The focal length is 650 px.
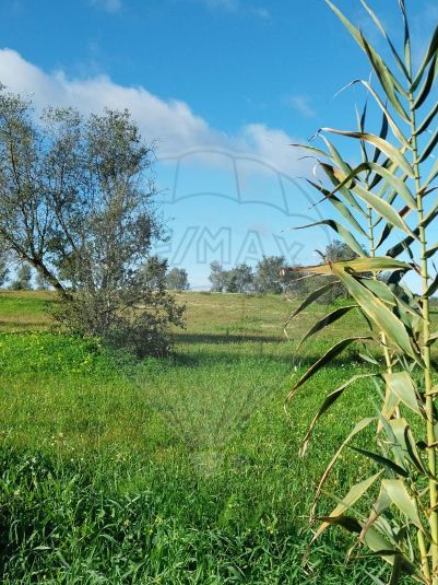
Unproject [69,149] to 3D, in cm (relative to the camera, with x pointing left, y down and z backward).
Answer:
(418, -398, -1829)

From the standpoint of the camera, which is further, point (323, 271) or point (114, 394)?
point (114, 394)

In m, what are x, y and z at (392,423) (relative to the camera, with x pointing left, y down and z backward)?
(-0.61, 0.46, -2.29)

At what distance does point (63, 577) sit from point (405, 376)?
2.63 metres

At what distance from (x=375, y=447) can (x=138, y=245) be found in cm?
469

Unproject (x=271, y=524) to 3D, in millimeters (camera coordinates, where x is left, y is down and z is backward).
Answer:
(-368, 1628, -4566)

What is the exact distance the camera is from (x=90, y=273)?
41.7ft

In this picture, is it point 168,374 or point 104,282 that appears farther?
point 104,282

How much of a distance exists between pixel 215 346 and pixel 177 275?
1.01m

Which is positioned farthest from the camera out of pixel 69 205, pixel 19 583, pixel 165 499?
pixel 69 205

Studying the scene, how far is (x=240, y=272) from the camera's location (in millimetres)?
5711

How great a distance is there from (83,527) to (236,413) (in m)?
2.62

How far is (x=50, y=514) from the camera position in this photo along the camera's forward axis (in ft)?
15.2

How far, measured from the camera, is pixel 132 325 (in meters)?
9.95

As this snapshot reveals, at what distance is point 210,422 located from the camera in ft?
21.6

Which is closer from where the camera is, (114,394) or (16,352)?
(114,394)

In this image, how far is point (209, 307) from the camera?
6.58 metres

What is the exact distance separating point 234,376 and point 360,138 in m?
4.32

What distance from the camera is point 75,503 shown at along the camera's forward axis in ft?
15.8

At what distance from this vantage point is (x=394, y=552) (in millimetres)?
2129

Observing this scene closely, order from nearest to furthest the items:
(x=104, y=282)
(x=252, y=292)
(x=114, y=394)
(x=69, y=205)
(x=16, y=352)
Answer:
(x=252, y=292), (x=114, y=394), (x=104, y=282), (x=16, y=352), (x=69, y=205)

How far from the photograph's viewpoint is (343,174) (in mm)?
2657

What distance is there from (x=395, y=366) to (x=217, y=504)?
2.35m
